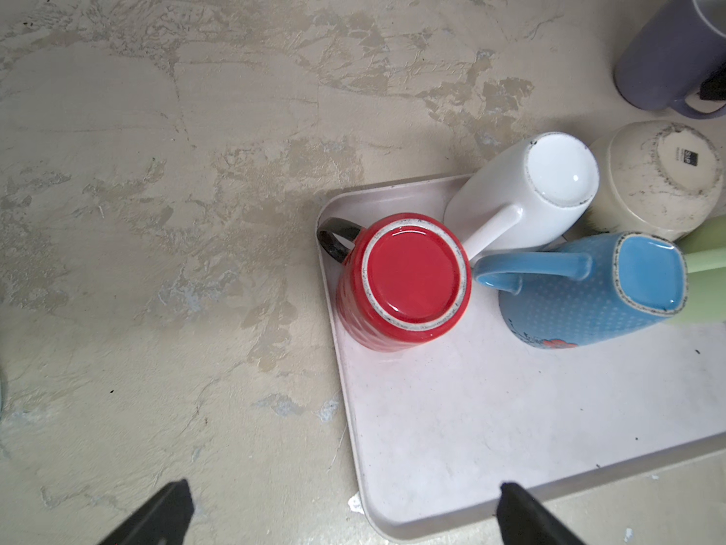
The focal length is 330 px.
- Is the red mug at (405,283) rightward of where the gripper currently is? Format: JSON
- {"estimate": true}
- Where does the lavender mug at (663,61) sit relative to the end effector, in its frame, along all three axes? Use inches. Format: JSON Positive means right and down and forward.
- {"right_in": 11.9, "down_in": -4.9, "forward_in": 11.9}
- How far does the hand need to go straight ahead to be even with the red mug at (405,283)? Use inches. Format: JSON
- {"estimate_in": 4.6}
